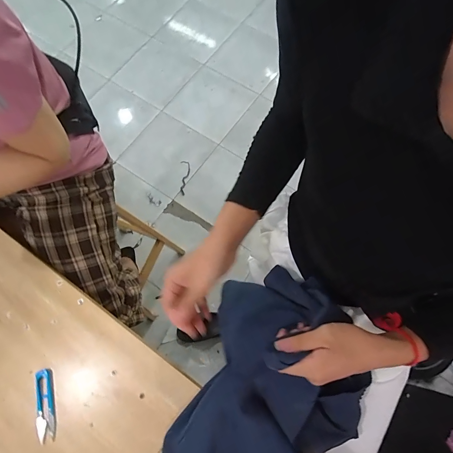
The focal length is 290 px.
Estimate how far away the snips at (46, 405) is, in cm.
51.3
